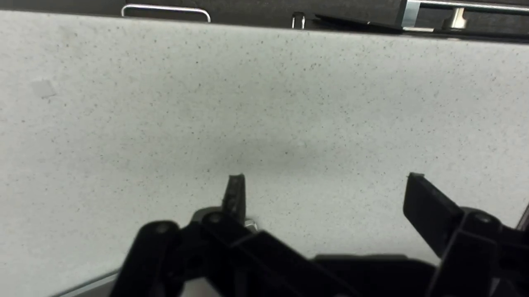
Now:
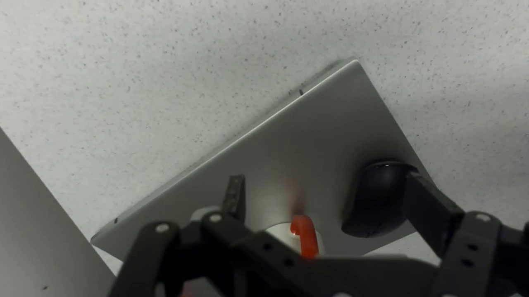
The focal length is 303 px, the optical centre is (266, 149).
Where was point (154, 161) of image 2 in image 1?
[84, 263]
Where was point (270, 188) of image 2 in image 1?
out of view
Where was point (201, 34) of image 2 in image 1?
[145, 185]
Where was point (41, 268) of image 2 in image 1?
out of view
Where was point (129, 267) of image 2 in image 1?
on the gripper
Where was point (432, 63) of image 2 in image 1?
[307, 228]
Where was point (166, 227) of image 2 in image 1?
on the gripper
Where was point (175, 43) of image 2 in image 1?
[124, 188]
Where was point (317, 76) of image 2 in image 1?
hidden
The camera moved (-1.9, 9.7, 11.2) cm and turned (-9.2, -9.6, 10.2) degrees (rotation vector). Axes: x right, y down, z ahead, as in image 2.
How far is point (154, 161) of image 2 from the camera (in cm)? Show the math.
Match in image 1: (84, 263)
Lens distortion: small
With the camera's turn undone = (84, 263) rotated by (9.2, 9.6, -10.2) degrees = (170, 226)
Shift in y = 226 − 161 = 65 px
Pixels from centre = 226 − 149 = 77 px
Depth = (focal length × move down − pixels from centre × move ahead) ÷ shift = (303 × 9.7 − 77 × 11.2) ÷ 65 = (2939.1 − 862.4) ÷ 65 = 2076.7 ÷ 65 = 31.9 cm
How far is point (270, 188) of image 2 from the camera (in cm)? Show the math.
Match in image 1: out of view, so can't triangulate
Depth by eye ≈ 31.6 cm
